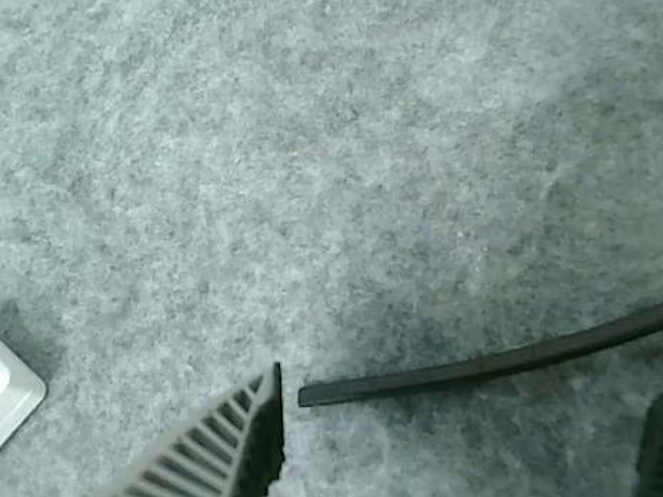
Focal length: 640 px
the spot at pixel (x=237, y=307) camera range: 0.173 m
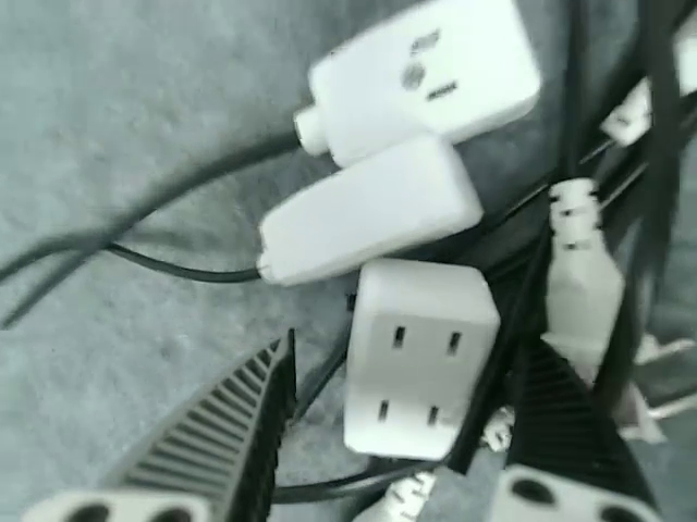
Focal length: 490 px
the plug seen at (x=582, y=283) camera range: 0.115 m
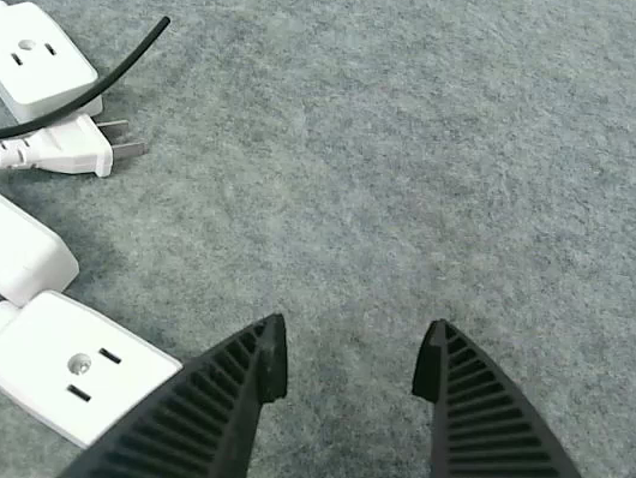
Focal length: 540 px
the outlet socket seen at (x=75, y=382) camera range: 0.152 m
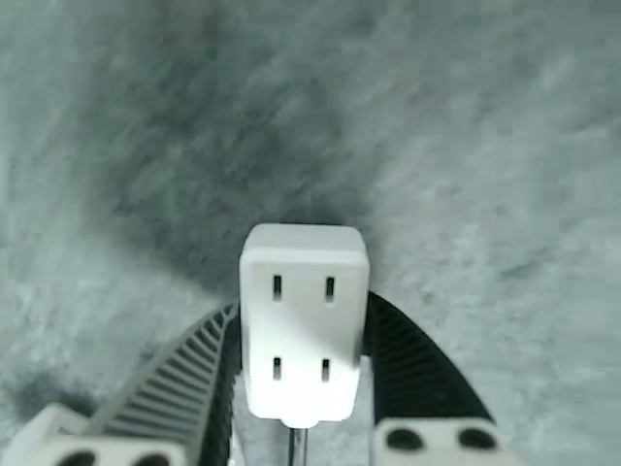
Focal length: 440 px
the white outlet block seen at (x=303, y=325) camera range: 0.108 m
